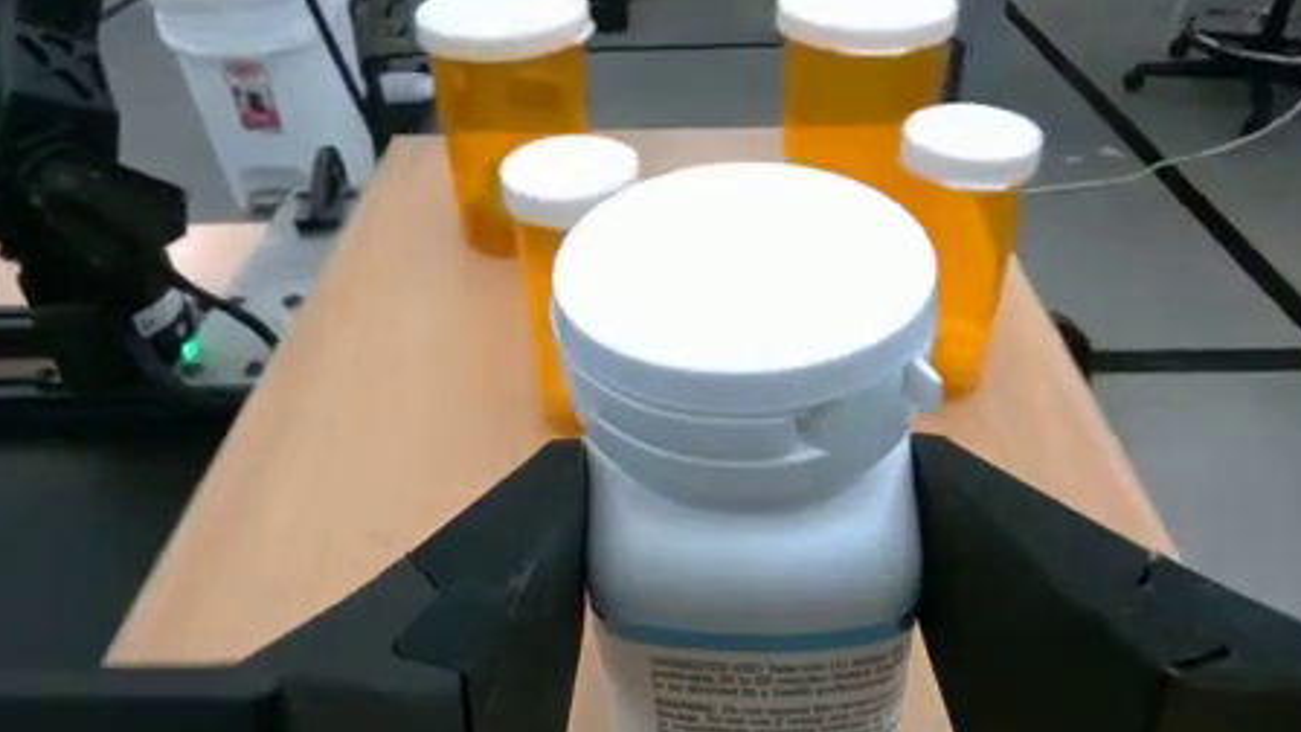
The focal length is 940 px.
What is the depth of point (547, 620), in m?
0.079
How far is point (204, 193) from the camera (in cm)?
241.2
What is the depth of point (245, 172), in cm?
226.9
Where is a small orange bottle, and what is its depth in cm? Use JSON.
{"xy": [564, 172], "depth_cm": 17.4}
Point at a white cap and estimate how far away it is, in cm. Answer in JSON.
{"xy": [872, 15], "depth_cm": 22.7}
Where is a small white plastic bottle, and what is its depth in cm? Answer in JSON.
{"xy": [744, 274], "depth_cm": 9.0}
